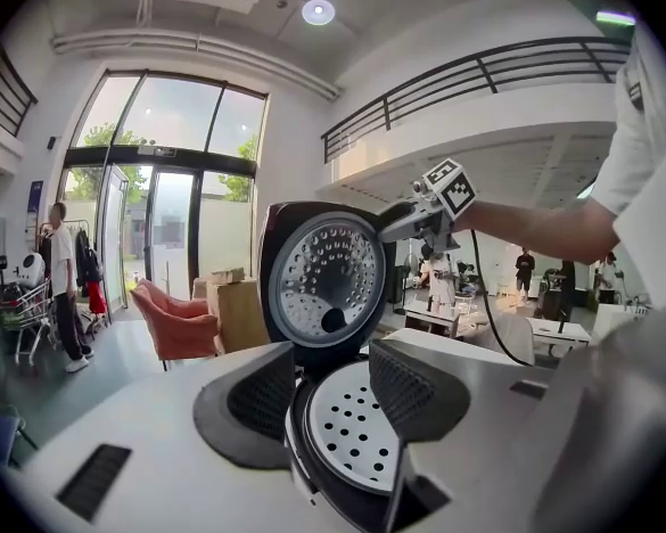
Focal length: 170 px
Operator: Give me the difference in range between the surface at [215, 220] and the surface at [354, 308], the first being farther.
(A) 2.1 meters
(B) 4.4 meters
Robot: (A)
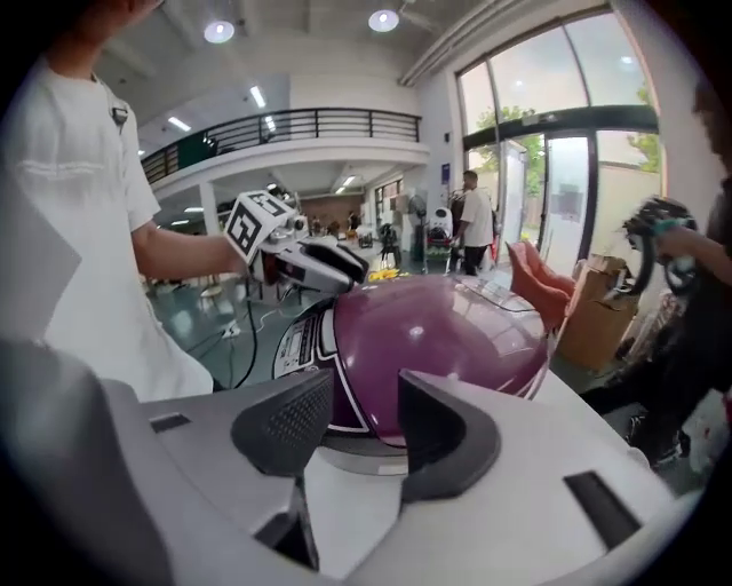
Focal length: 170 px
Operator: Give me the difference in range between the surface at [390, 192] and the surface at [305, 163], the first being farther.
(A) 2.2 meters
(B) 4.0 meters
(C) 7.2 meters
Robot: (A)
